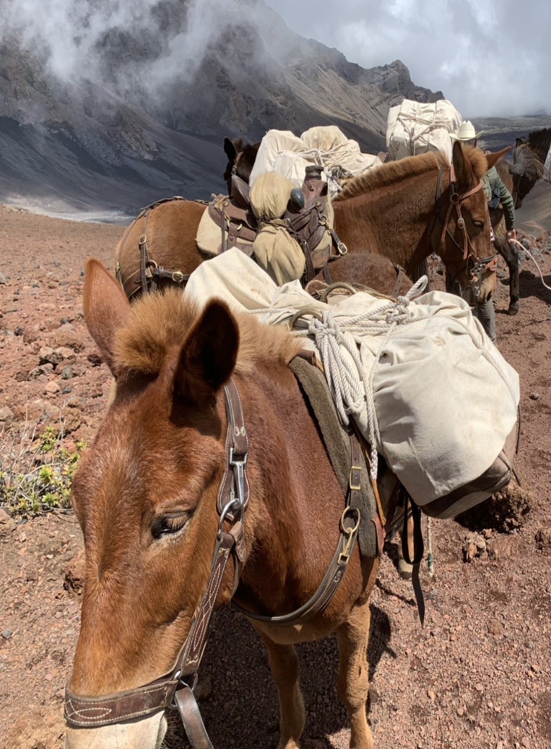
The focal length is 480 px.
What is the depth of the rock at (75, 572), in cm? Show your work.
Opposite edges: (80, 549), (74, 595)
Real size ~ 27.9 cm
Apparent size = sqrt((80 - 74)**2 + (595 - 549)**2) = 46 px
Depth = focal length * real size / apparent size = 480 * 27.9 / 46 = 291.1 cm
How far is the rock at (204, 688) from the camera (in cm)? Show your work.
Opposite edges: (204, 678), (204, 699)
Real size ~ 11.6 cm
Apparent size = 699 - 678 = 21 px
Depth = focal length * real size / apparent size = 480 * 11.6 / 21 = 265.1 cm
